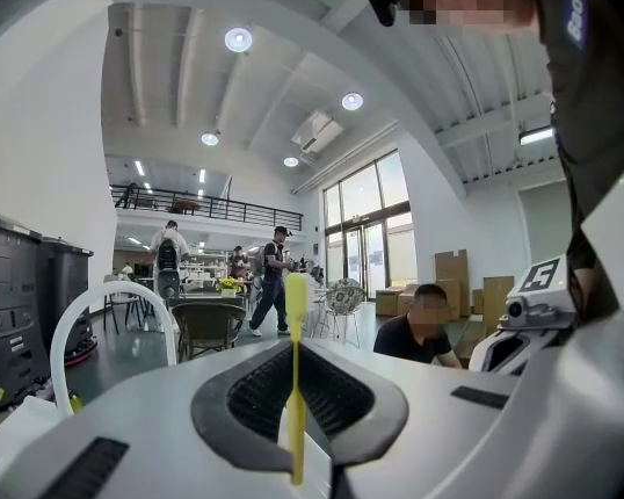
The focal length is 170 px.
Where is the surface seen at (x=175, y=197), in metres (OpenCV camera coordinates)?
(-4.445, -1.740, 4.655)

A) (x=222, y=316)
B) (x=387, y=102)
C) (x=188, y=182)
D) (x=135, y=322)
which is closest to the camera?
(x=222, y=316)

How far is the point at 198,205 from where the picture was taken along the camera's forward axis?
502.5cm

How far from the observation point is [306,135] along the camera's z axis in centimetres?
458.4

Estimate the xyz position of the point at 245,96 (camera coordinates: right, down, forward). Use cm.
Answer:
(-168.4, -414.2, 362.3)

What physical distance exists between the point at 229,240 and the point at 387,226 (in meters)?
5.066

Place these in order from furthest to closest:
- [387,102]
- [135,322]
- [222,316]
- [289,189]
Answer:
1. [289,189]
2. [135,322]
3. [387,102]
4. [222,316]

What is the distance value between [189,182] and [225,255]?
3.126 meters

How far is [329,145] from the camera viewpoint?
5.497m

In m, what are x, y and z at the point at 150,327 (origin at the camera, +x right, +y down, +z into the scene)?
(-2.334, 1.162, 1.807)

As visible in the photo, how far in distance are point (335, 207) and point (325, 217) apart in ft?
1.897

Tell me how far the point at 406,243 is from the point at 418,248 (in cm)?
59.2

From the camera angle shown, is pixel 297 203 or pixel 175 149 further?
pixel 297 203

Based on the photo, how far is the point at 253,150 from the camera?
5.652 m

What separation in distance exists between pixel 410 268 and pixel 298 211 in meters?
4.721

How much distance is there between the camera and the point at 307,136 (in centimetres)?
457.2

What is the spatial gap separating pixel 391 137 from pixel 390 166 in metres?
0.805

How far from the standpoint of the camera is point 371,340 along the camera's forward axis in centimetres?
211.7

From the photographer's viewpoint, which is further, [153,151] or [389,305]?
[153,151]

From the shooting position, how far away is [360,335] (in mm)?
2311

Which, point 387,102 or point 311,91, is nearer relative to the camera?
point 387,102

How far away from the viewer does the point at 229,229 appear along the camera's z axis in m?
5.298

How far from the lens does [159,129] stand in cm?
377.5
